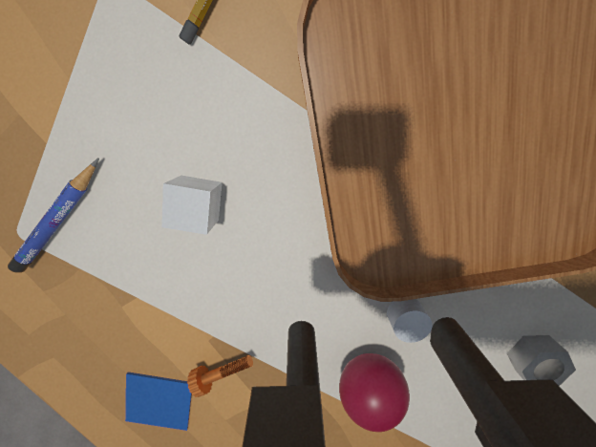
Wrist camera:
Q1. Estimate depth: the nut at x=538, y=352. (in cm) Reply in plain English.
A1. The depth is 24.8 centimetres.

Q2. Estimate depth: the tile at x=157, y=401. (in cm) Reply in plain English.
A2. The depth is 29.5 centimetres.

Q3. Estimate depth: the bolt at x=205, y=377. (in cm) Reply in plain English.
A3. The depth is 26.6 centimetres.

Q4. Estimate depth: the tray at x=456, y=137. (in cm) Reply in plain English.
A4. The depth is 20.8 centimetres.

Q5. Estimate depth: the block at x=191, y=204. (in cm) Reply in plain English.
A5. The depth is 19.8 centimetres.

Q6. Estimate depth: the ball at x=373, y=393. (in cm) Reply in plain English.
A6. The depth is 22.6 centimetres.

